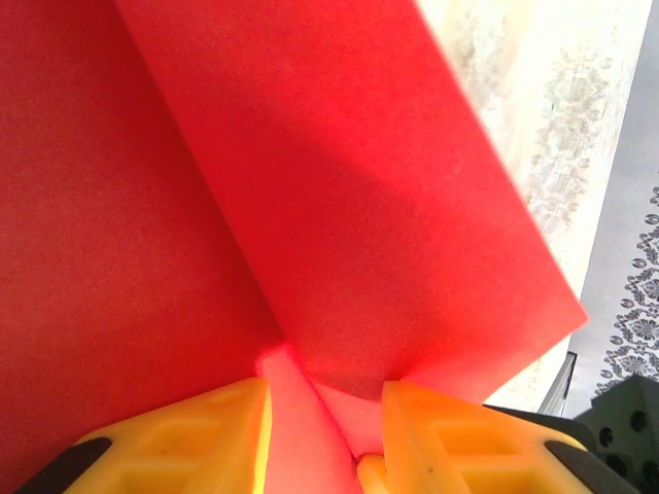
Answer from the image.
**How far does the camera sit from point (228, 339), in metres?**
0.079

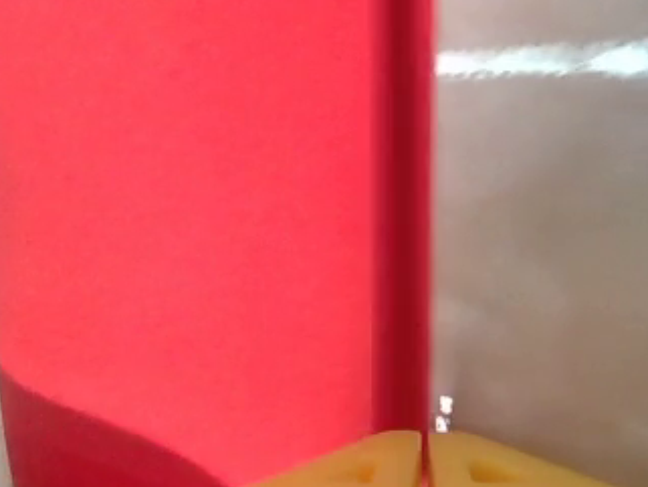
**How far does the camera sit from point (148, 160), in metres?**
0.116

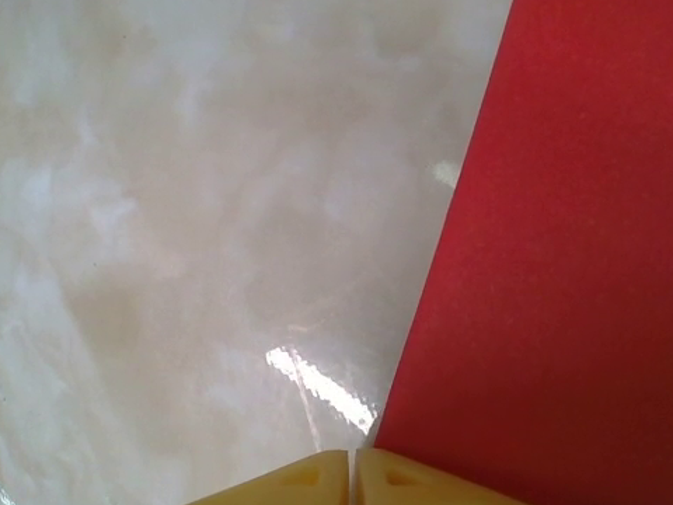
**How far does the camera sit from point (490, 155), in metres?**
0.081

